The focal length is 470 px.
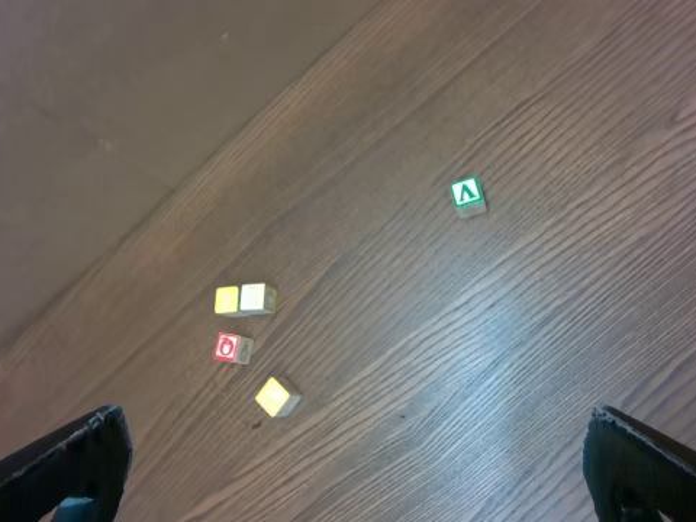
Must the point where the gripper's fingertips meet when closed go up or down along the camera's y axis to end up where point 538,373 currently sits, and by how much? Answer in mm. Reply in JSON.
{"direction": "down", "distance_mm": 69}

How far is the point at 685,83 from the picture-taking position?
44.5 cm

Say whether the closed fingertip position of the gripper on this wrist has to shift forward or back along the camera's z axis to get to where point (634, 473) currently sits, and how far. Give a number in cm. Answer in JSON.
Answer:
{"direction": "back", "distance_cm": 1.7}

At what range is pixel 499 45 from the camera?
1.753 ft

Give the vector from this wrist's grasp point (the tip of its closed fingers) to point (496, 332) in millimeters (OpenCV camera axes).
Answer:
(143, 35, 359)

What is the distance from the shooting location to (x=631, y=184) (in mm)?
440

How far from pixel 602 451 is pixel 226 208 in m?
0.59

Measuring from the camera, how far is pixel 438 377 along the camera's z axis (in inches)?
18.27

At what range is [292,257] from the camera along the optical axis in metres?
0.57

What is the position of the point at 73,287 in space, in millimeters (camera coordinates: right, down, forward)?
(-407, 40, 699)

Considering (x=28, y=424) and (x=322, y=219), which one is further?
(x=28, y=424)

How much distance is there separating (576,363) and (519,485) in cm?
11.9

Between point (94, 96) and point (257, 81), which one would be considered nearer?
point (94, 96)

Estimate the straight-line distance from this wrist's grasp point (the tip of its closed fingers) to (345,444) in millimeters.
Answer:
416

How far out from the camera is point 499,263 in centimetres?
47.0

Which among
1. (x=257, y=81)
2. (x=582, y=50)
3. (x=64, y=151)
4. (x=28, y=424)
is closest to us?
(x=582, y=50)

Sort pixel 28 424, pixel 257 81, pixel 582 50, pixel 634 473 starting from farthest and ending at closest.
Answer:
pixel 28 424
pixel 257 81
pixel 582 50
pixel 634 473

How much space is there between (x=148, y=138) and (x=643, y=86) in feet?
1.84

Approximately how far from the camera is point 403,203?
52.8 centimetres

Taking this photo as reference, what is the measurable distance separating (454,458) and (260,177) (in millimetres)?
407

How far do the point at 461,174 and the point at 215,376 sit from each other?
0.37m

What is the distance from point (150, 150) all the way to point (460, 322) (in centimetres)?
44.0

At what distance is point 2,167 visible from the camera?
0.52 metres

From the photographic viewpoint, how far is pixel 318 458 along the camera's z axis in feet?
1.60

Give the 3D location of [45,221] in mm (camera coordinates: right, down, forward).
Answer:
(-384, -51, 598)

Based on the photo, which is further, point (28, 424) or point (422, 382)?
point (28, 424)

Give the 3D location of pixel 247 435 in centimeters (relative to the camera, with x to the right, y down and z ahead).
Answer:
(-11.2, 19.5, 52.7)
